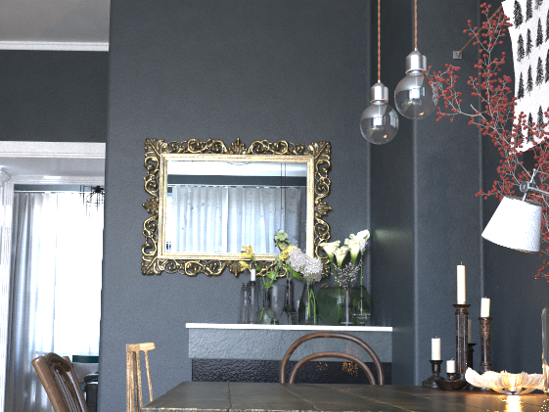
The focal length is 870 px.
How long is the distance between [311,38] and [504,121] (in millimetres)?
3018

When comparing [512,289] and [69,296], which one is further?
[69,296]

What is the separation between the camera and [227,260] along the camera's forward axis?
15.7 feet

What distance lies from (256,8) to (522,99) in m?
2.35

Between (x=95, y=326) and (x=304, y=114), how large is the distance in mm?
6103

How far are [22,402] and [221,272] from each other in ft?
20.6

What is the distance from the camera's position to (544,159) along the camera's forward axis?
7.09 feet

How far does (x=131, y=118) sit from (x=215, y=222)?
2.52ft

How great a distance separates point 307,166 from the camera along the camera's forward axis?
4.91 meters

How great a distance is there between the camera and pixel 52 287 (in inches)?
408

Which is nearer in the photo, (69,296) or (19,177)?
(19,177)

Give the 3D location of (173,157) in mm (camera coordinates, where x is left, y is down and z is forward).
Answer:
(566, -273, 4870)

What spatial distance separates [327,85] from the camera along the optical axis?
16.5 feet

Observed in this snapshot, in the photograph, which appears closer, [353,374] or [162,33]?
[353,374]

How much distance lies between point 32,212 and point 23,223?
6.7 inches

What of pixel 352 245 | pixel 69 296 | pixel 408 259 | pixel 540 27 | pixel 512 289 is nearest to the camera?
pixel 540 27

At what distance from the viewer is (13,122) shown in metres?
6.04

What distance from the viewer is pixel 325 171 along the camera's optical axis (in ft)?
16.1

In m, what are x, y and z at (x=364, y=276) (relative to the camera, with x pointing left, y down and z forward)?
(-0.50, 0.39, 4.85)

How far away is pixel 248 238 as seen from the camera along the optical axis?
4.83 metres

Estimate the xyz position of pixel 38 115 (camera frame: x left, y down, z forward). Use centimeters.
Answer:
(166, -63, 606)

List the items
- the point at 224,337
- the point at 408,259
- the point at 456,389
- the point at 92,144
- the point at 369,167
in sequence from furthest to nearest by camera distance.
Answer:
the point at 92,144, the point at 369,167, the point at 224,337, the point at 408,259, the point at 456,389

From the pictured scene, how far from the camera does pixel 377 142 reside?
251 centimetres
